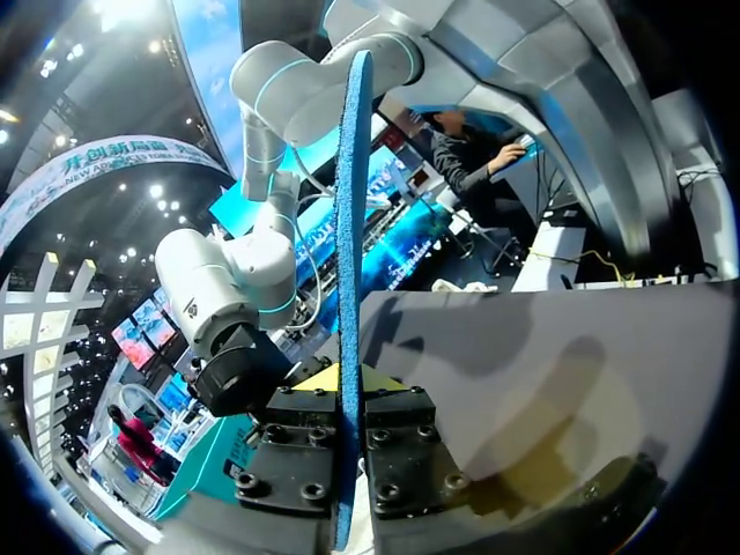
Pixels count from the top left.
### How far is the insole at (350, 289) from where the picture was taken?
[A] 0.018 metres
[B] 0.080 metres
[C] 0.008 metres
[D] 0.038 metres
[B] 0.080 metres

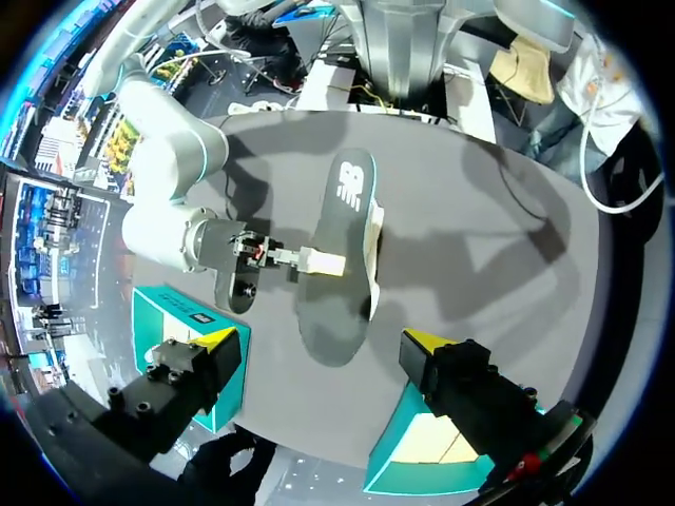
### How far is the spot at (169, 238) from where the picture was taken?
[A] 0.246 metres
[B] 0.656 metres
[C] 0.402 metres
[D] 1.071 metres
[A] 0.246 metres

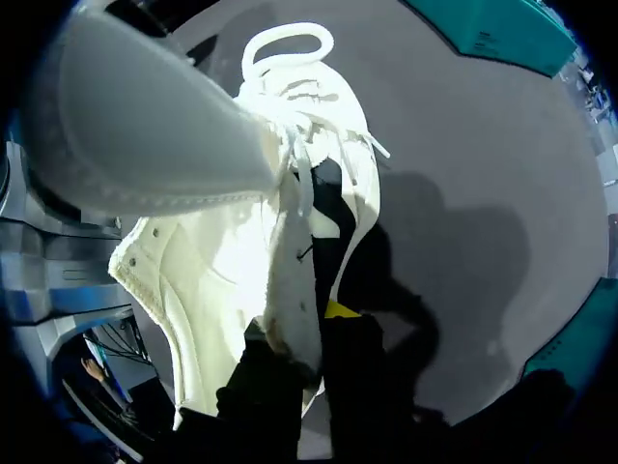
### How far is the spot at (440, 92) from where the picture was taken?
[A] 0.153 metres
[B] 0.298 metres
[A] 0.153 metres

